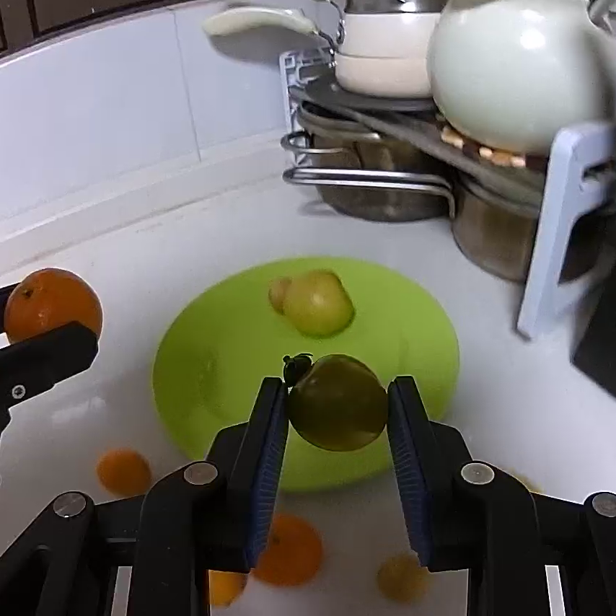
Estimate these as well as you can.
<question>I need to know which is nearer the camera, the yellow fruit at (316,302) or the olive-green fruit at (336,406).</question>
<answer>The olive-green fruit.</answer>
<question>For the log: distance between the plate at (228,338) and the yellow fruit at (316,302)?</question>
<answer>About 8.1 cm.</answer>
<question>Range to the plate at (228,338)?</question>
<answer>About 33.9 cm.</answer>
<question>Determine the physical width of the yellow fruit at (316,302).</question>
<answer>About 4.7 cm.</answer>
